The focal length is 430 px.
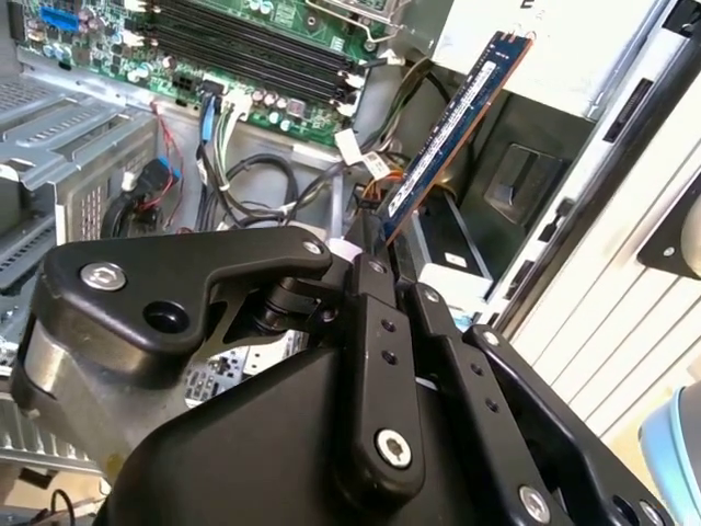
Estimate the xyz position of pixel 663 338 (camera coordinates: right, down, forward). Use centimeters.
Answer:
(34.6, 8.4, 47.3)

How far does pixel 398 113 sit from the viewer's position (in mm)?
322

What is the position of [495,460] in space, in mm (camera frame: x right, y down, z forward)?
(24, 33, 71)

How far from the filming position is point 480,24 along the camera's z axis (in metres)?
0.172

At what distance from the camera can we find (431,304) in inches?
4.73

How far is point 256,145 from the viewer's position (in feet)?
1.140

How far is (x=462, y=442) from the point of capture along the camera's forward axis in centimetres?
7.9

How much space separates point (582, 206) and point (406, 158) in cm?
15.9

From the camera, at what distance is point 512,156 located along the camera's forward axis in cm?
20.5

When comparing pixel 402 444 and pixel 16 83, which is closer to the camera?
pixel 402 444

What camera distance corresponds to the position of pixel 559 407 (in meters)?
0.100

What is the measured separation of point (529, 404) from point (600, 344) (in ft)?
1.457

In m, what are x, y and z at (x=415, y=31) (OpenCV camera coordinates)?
(0.035, -0.123, 0.229)

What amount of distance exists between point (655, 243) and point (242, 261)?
43.4cm

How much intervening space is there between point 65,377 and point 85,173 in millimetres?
220

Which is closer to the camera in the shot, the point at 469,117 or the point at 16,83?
the point at 469,117

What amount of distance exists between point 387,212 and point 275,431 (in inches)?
3.97

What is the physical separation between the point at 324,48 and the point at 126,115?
15.2 cm

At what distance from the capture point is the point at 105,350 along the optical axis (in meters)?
0.065

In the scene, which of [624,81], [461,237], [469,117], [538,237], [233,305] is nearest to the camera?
[233,305]

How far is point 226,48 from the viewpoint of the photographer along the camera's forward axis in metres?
0.297

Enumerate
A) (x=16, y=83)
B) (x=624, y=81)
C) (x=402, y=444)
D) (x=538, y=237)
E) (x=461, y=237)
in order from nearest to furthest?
(x=402, y=444)
(x=624, y=81)
(x=538, y=237)
(x=461, y=237)
(x=16, y=83)

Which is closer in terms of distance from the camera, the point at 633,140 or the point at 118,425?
the point at 118,425
